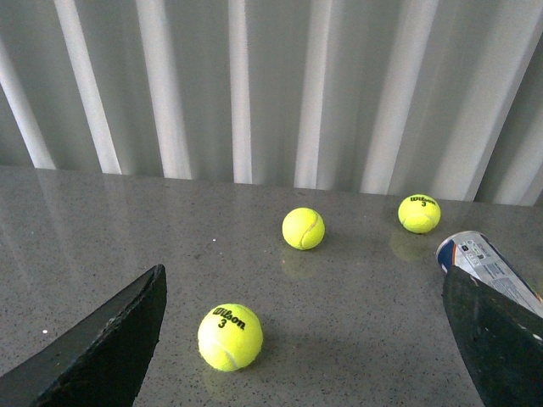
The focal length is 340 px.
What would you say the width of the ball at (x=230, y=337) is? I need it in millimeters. 67 mm
